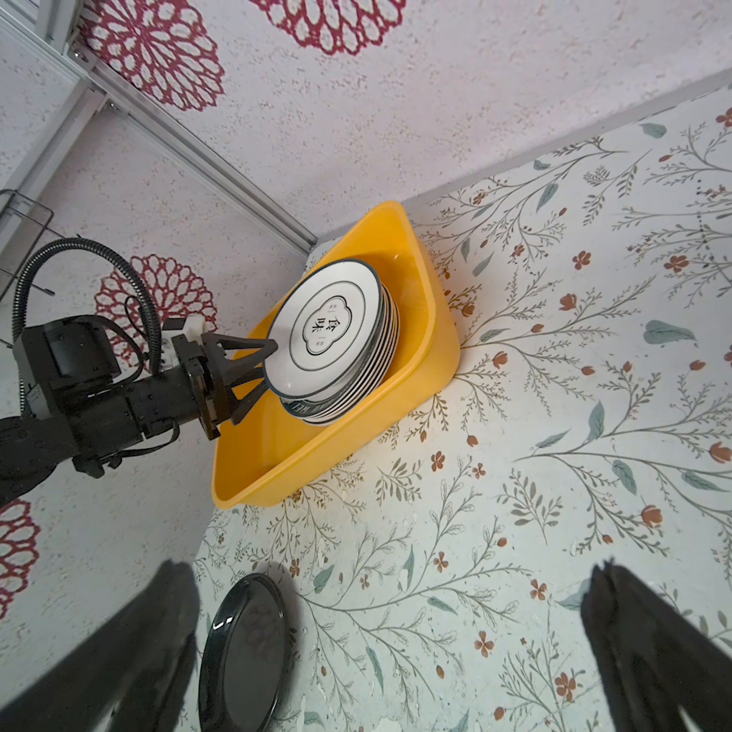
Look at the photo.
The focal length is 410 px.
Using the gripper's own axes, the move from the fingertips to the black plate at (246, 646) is 161 millimetres to the left, 368 millimetres down and 199 millimetres forward.
